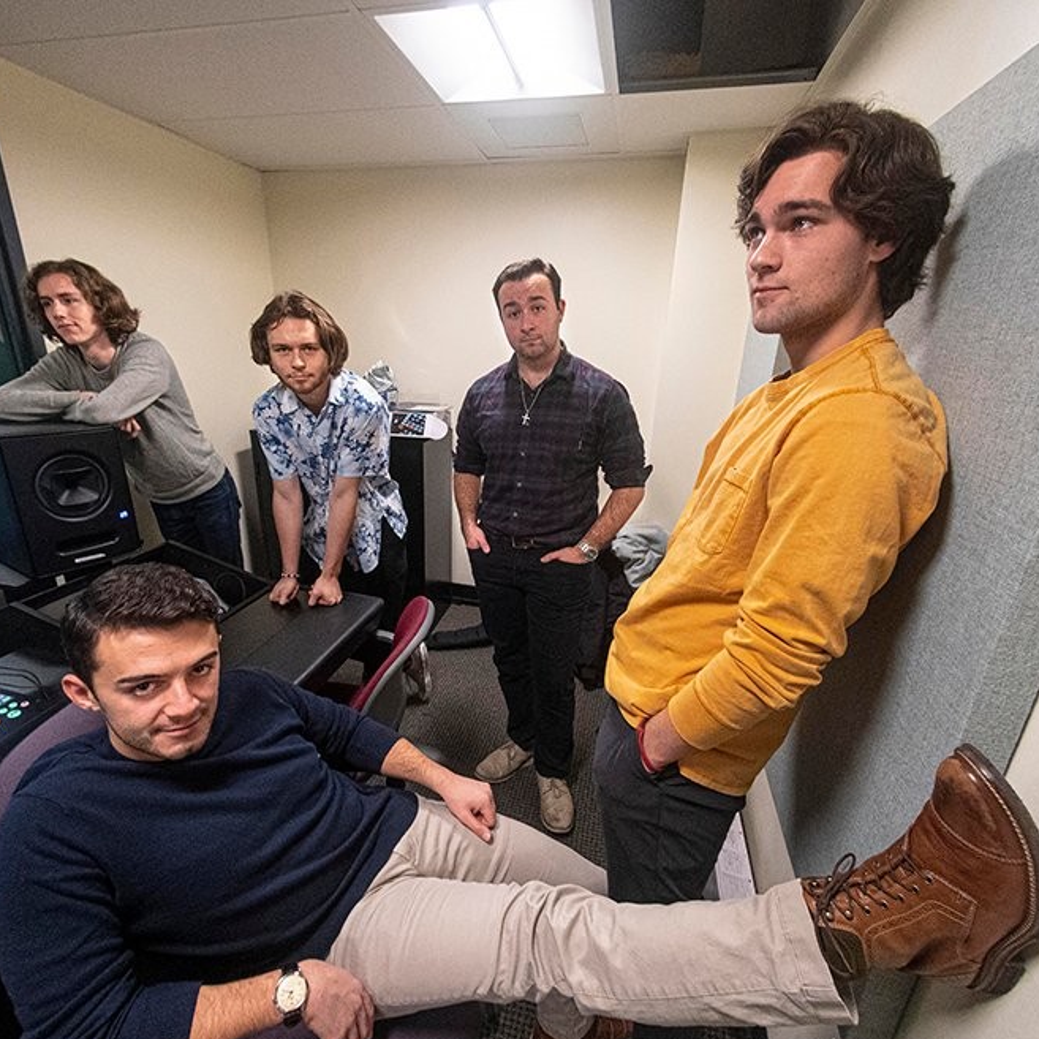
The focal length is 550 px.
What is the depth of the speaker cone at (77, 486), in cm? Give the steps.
Opposite edges: (34, 486), (110, 486)
True size: about 20.7 cm
Apparent size = 110 - 34 = 76 px
Depth = focal length * true size / apparent size = 550 * 20.7 / 76 = 149.8 cm
